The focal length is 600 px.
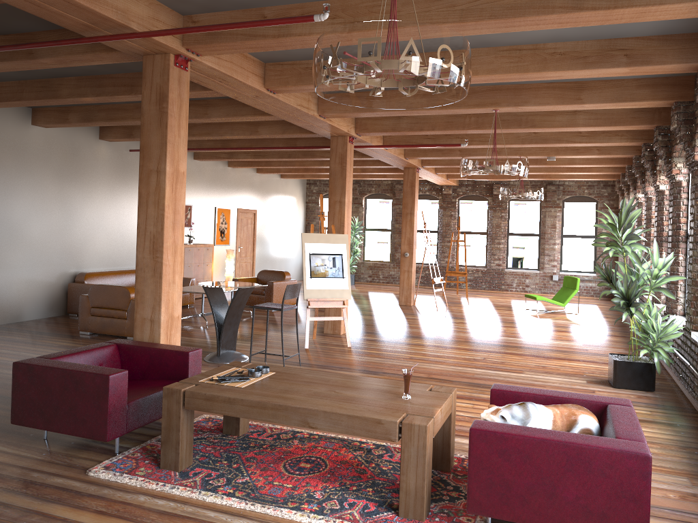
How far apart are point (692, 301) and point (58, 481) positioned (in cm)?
610

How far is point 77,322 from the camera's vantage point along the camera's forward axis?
9.66 m

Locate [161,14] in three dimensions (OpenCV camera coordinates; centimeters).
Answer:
(-151, -177, 487)

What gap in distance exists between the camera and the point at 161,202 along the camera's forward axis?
5.19 m

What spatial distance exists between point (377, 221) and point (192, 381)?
15.1 meters

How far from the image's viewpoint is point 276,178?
17613 millimetres

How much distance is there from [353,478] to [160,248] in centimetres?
256

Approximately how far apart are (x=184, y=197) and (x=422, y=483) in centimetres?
331

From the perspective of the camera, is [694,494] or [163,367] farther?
[163,367]

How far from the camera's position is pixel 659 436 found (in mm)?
4975

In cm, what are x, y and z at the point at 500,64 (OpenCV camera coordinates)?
(142, -159, 566)

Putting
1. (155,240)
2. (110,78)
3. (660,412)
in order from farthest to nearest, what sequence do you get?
(110,78)
(660,412)
(155,240)

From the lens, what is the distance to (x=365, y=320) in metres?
11.0

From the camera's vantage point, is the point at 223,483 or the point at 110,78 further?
the point at 110,78

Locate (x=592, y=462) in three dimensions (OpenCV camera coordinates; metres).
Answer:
(1.19, 1.12, 2.94)

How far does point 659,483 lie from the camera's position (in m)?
4.01

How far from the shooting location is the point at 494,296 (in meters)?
16.3

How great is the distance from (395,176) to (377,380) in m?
12.7

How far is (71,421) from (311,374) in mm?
1651

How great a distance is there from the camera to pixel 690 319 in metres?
6.40

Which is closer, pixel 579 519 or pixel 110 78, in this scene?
pixel 579 519

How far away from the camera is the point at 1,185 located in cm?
913

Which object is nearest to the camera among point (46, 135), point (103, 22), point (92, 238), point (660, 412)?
point (103, 22)
